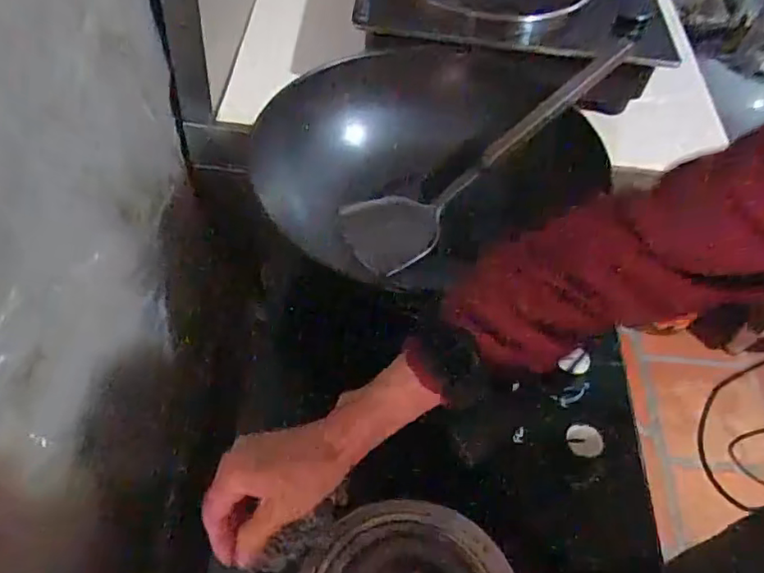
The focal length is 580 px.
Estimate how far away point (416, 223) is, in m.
0.597
